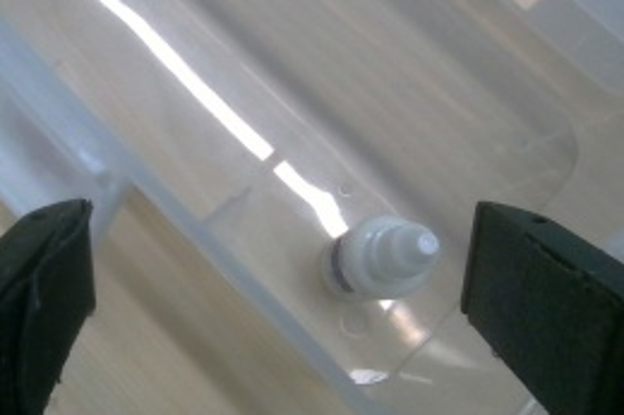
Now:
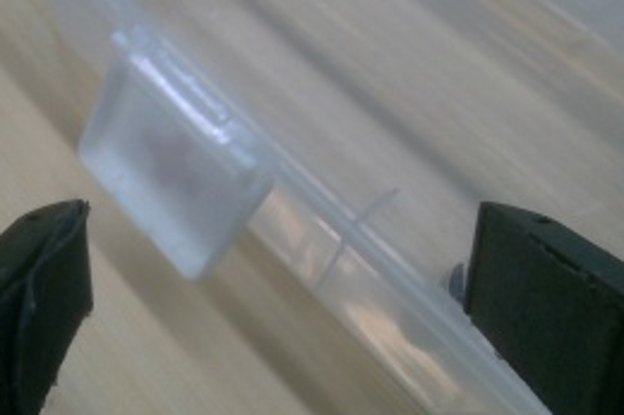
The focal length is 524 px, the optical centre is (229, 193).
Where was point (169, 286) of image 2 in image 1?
hidden
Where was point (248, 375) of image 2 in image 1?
[146, 340]
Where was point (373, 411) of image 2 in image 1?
[263, 369]
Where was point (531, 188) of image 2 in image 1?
[428, 151]
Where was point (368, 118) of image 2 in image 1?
[272, 81]
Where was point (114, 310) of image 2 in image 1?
hidden
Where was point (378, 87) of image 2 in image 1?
[283, 47]
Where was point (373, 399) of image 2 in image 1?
[263, 358]
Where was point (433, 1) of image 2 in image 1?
out of view
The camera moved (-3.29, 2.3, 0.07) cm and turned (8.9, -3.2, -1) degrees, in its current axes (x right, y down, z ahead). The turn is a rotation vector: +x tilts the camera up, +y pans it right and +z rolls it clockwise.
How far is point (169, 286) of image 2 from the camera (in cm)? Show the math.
In image 1: hidden, so can't triangulate
Estimated depth: about 23.0 cm
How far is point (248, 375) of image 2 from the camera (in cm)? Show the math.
In image 1: (146, 340)
Lens distortion: small
Without the rotation = (146, 340) rotated by (-8.9, 3.2, 1) degrees = (168, 430)
Parallax in x = 168 - 248 = -80 px
Pixels from centre = 168 - 229 = -61 px
Depth = (focal length * move right - pixels from centre * move ahead) / parallax = (524 * (-3.29) - (-61) * 0.07) / (-80) = (-1723.96 - (-4.27)) / (-80) = -1719.69 / (-80) = 21.5 cm
